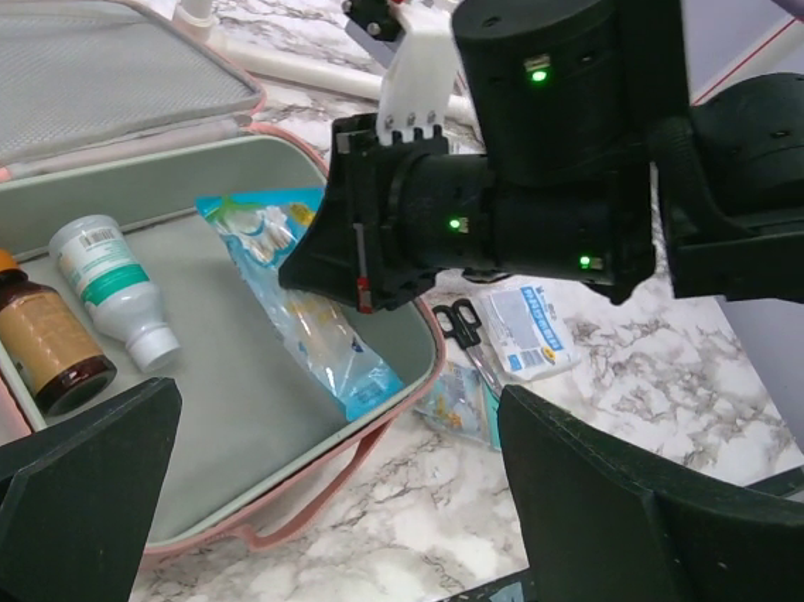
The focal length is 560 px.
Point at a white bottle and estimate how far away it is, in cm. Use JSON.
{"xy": [123, 303], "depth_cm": 33.3}
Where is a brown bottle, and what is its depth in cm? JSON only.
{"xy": [64, 369], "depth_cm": 30.0}
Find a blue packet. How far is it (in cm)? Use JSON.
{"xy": [259, 225], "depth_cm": 35.9}
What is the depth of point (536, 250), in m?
0.234
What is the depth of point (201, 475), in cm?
35.6
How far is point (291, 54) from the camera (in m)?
0.556
